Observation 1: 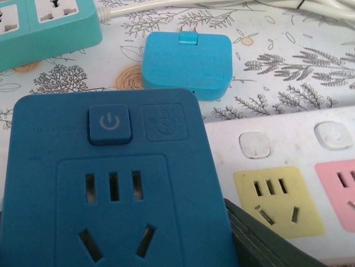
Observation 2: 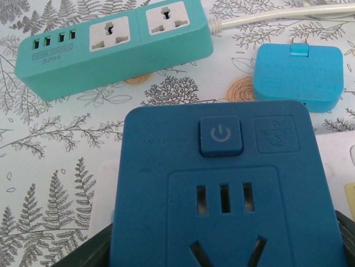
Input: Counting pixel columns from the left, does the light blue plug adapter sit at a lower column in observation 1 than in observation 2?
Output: yes
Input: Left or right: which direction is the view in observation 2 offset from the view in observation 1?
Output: left
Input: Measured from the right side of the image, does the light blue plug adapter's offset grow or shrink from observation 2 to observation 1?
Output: grow
